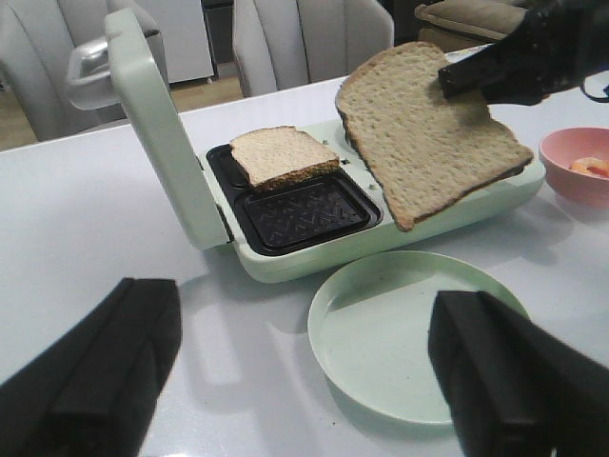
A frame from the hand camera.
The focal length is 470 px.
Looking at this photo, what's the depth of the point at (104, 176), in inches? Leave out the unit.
27.3
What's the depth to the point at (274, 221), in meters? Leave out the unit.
0.466
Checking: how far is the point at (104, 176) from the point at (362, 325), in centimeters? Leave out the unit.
47.1
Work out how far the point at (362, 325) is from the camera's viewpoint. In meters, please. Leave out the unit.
0.413
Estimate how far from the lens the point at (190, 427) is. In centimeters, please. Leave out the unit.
35.2
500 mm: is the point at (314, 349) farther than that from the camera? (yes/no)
no
